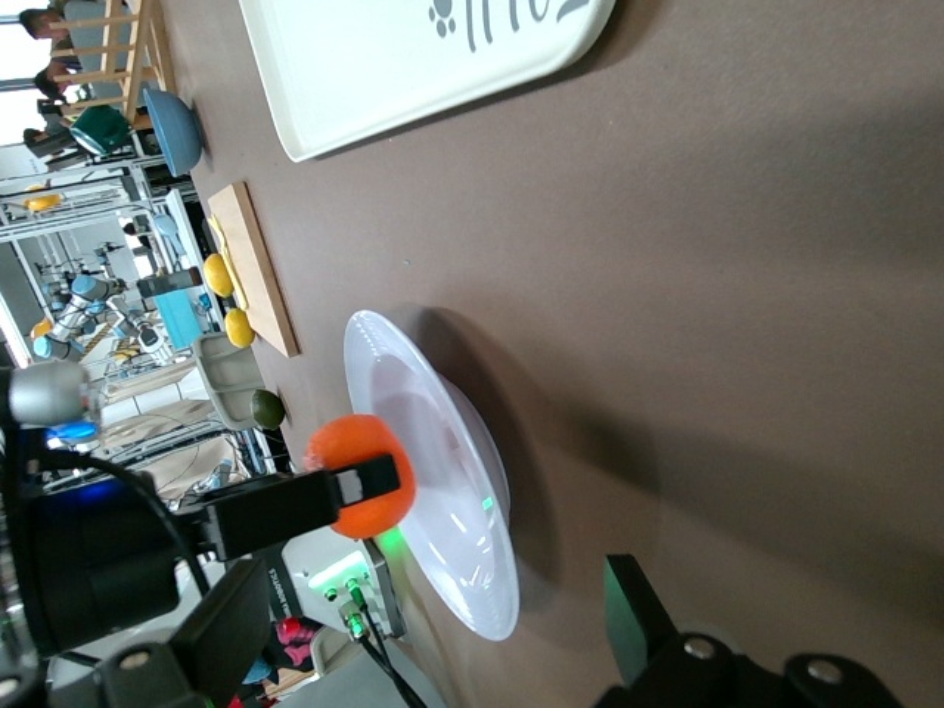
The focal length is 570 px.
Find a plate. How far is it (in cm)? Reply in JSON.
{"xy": [443, 487], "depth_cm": 41.1}
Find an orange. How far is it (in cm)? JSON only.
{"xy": [363, 437], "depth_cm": 33.8}
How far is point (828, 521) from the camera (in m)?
0.158
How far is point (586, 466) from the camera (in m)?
0.257
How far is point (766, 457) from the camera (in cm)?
17.0
